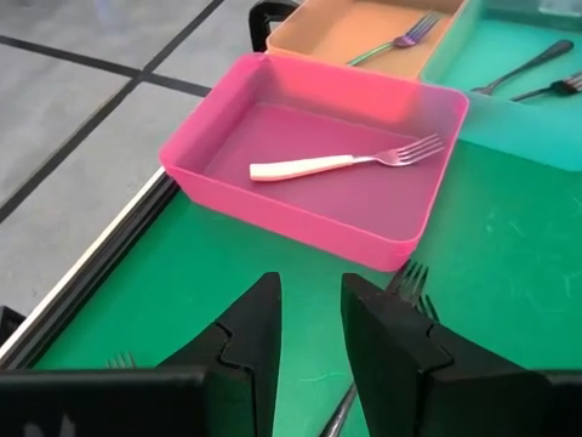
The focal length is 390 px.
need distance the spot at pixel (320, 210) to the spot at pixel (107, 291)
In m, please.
0.224

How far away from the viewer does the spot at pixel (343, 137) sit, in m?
0.454

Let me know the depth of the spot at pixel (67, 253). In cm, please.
143.7

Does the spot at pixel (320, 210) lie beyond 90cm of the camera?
no

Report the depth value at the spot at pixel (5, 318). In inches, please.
27.1

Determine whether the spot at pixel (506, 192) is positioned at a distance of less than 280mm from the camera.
no

